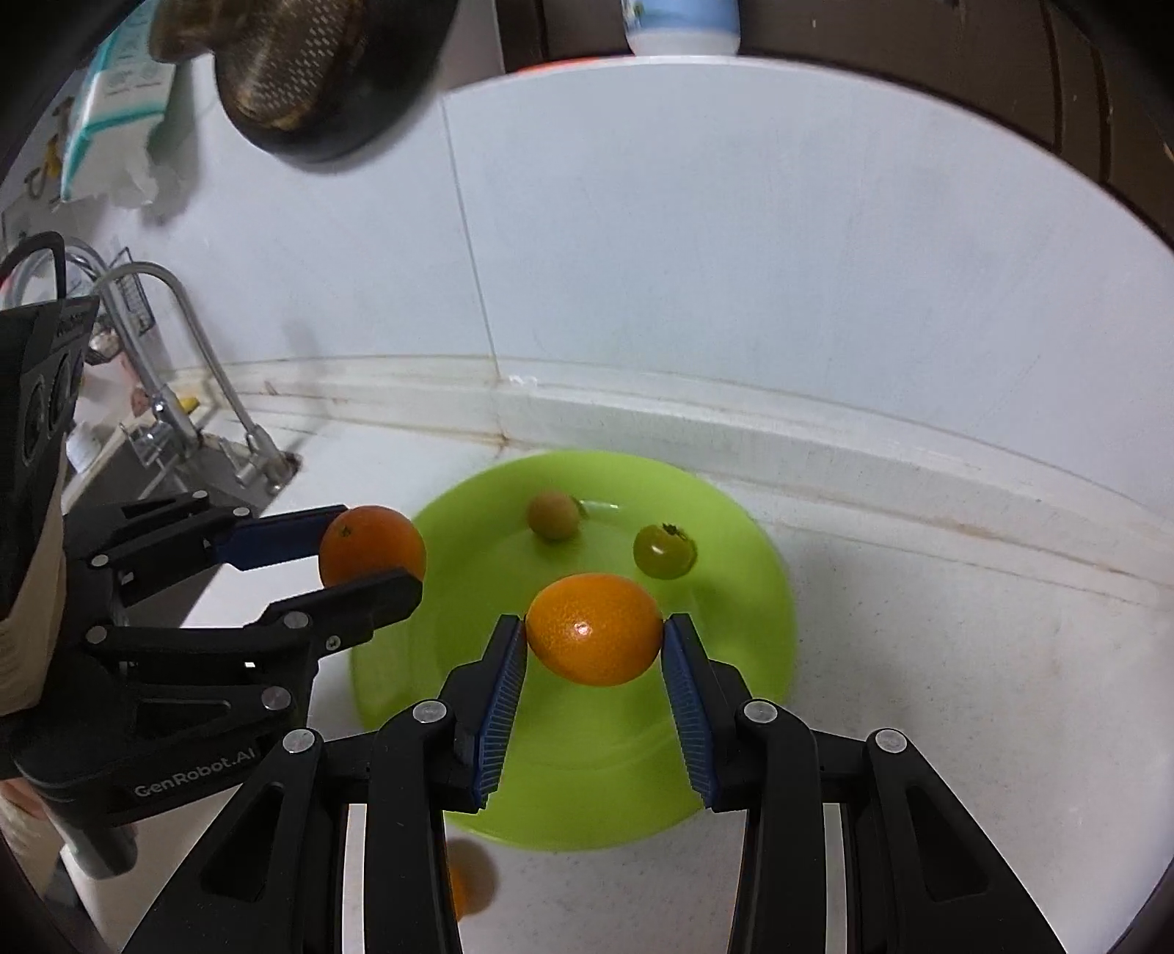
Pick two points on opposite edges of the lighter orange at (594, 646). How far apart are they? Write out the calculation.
Physical size ≈ 3.0 cm
Edges: (594, 573), (594, 687)
Size in pixels = 687 − 573 = 114 px
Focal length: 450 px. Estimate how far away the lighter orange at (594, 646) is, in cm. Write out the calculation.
Distance from the camera = focal length × physical size ÷ size in pixels = 450 × 3.0 ÷ 114 = 11.8 cm
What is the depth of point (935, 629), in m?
0.191
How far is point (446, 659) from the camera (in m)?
0.207
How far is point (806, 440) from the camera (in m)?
0.240
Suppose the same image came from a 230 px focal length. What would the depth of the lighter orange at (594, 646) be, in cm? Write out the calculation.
Distance from the camera = focal length × physical size ÷ size in pixels = 230 × 3.0 ÷ 114 = 6.1 cm
